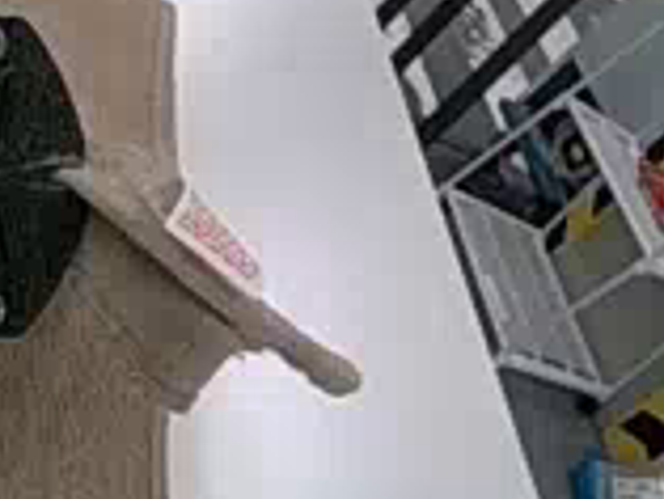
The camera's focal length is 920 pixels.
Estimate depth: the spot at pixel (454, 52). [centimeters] Approximately 339.0 centimeters.
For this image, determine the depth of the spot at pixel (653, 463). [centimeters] 224.8 centimeters from the camera.
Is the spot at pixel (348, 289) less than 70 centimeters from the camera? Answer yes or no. Yes.
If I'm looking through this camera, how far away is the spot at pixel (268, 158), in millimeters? About 522 millimeters.
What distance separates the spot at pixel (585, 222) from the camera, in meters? Around 2.544 meters.
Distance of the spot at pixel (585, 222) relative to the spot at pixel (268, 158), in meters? Around 2.156 meters, point to point.
